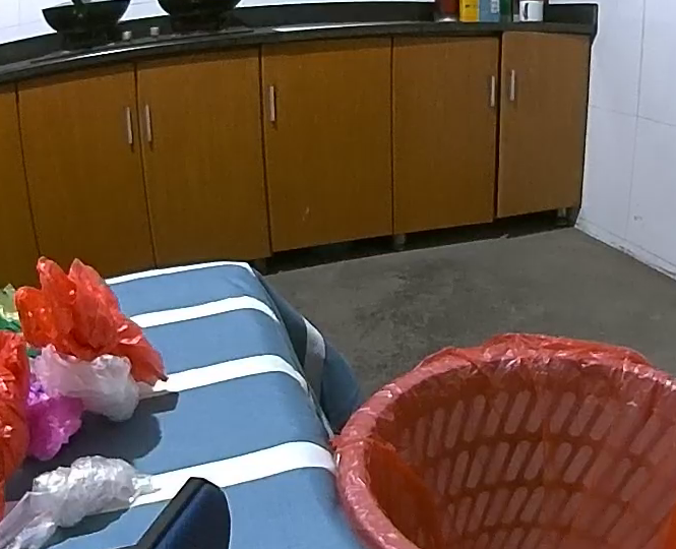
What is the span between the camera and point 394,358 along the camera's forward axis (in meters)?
1.509

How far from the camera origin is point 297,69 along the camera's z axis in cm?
183.9

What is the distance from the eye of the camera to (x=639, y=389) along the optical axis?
0.448 m

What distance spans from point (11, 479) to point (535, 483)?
0.429m

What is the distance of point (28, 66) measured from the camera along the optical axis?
162.6cm

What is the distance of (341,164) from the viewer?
198.1cm

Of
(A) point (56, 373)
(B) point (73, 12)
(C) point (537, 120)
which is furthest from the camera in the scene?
(C) point (537, 120)

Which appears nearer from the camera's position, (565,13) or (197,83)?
(197,83)

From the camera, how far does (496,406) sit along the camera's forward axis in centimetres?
49.6

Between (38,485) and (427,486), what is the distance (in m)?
0.298

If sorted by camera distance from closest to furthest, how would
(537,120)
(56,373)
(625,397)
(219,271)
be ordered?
(56,373) → (625,397) → (219,271) → (537,120)

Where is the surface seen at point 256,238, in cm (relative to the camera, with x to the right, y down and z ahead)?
(-26.3, -11.5, 199.7)

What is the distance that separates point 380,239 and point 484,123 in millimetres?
538

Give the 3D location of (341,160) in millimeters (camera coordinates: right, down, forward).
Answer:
(3, -361, 1975)

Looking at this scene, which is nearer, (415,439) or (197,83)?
(415,439)

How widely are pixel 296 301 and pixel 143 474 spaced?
146.4 cm

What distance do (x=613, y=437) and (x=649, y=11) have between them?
175.4cm

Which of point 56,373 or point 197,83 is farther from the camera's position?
point 197,83

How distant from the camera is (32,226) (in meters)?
1.785

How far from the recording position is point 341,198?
202.2 cm

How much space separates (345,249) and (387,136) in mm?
439

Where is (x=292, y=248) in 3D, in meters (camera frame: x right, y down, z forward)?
(-0.150, -0.084, 2.042)

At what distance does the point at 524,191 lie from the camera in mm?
2183
